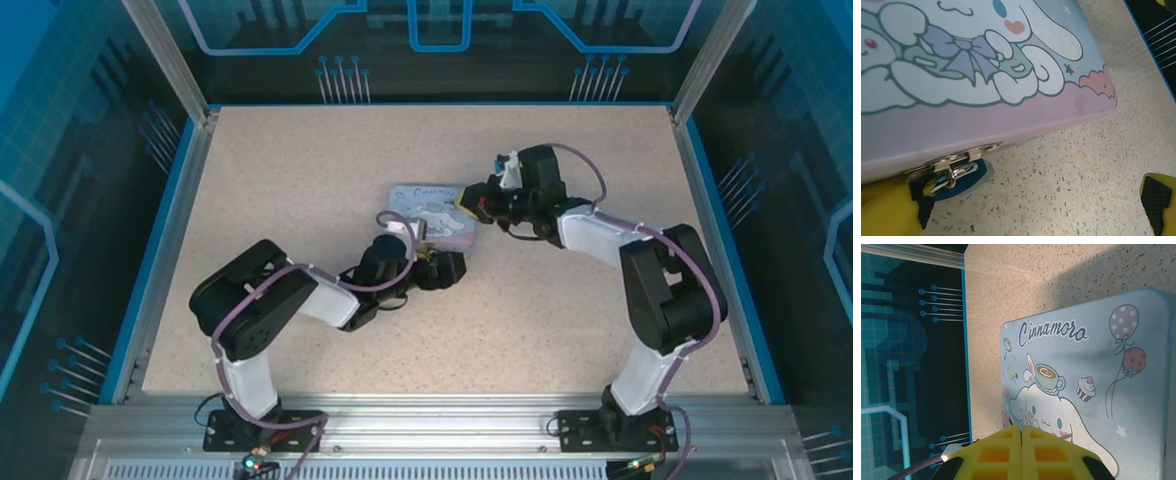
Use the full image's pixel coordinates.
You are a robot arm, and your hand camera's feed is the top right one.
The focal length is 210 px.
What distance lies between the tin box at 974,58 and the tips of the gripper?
61 mm
